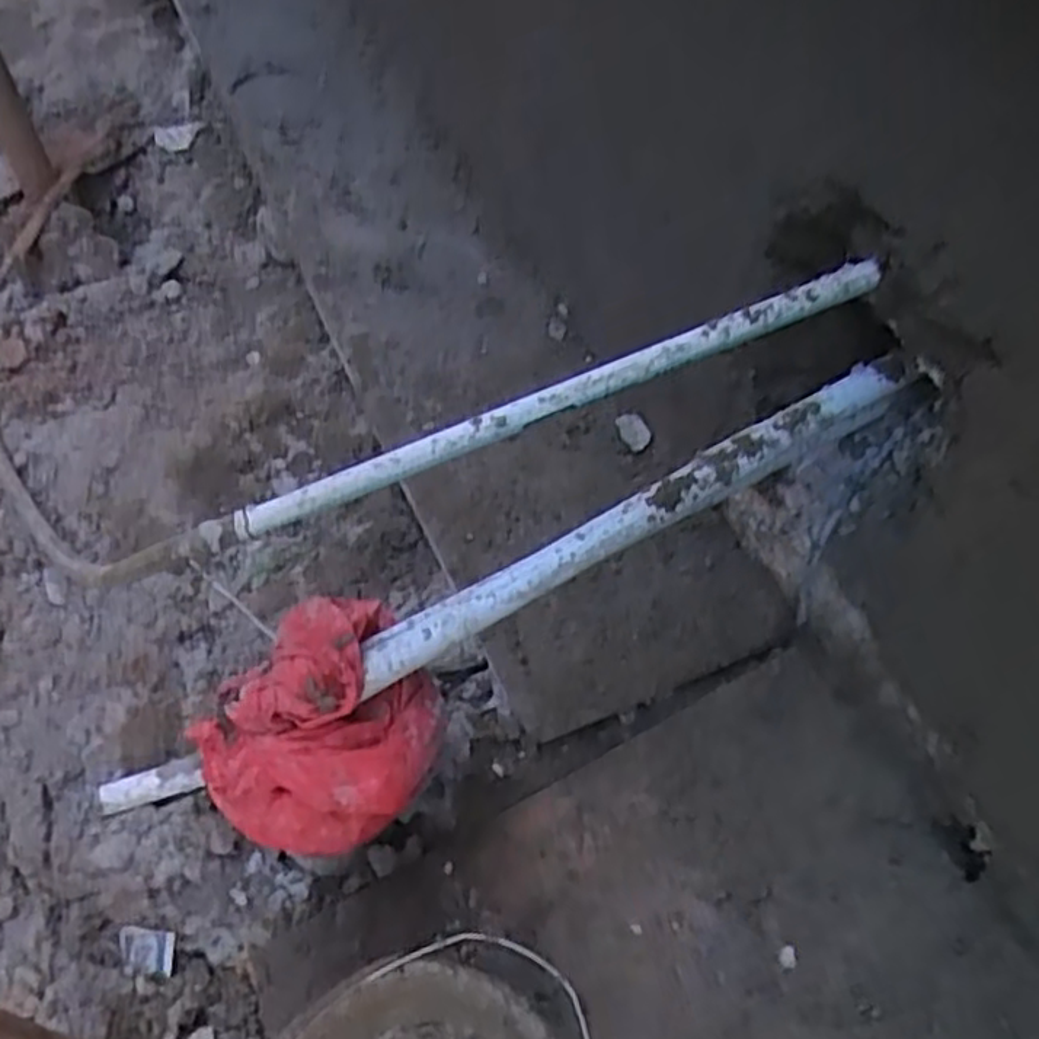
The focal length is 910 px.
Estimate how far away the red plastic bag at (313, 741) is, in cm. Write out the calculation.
Edge pixels: (391, 614), (219, 812)
Real span ~ 21.0 cm
Apparent span = sqrt((391 - 219)**2 + (812 - 614)**2) = 262 px
Distance = focal length * real span / apparent span = 910 * 21.0 / 262 = 72.9 cm
